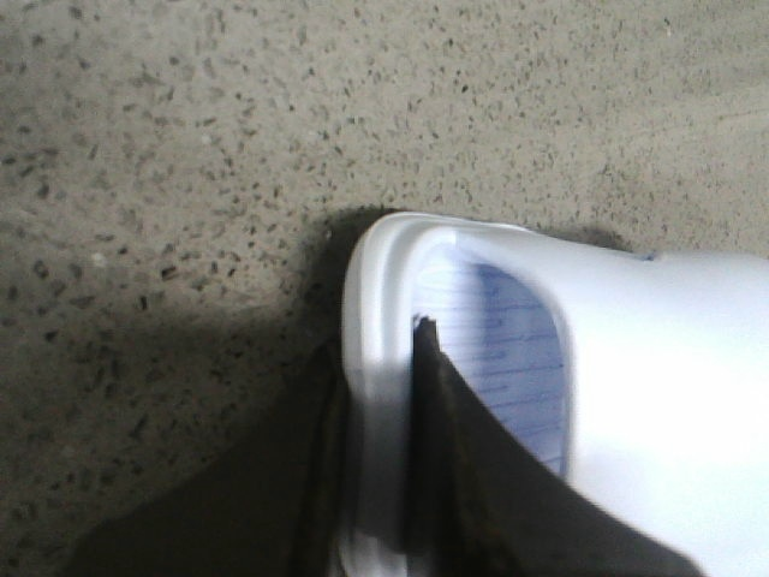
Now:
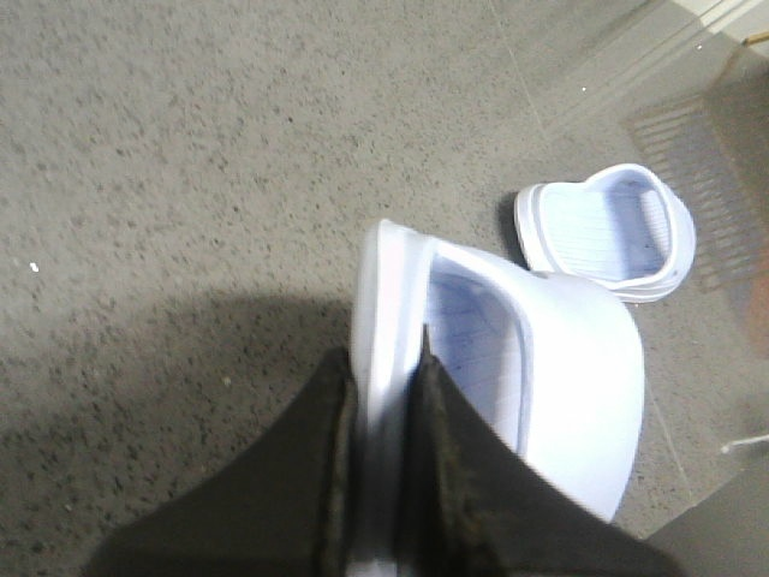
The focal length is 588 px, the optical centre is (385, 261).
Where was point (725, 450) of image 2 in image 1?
out of view
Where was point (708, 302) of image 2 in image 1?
out of view
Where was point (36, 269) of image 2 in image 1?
hidden
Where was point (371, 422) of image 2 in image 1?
moved
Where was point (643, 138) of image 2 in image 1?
out of view
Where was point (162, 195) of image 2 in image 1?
hidden
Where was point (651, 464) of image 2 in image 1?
out of view
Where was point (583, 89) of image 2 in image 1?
out of view
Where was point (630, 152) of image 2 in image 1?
out of view
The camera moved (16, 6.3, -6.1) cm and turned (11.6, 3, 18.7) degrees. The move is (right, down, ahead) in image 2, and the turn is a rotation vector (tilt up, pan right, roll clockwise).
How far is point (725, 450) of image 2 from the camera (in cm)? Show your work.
Same point in image 1: out of view, so can't triangulate
Estimated depth: about 47.1 cm
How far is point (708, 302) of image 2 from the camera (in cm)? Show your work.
Same point in image 1: out of view, so can't triangulate
Estimated depth: about 56.8 cm
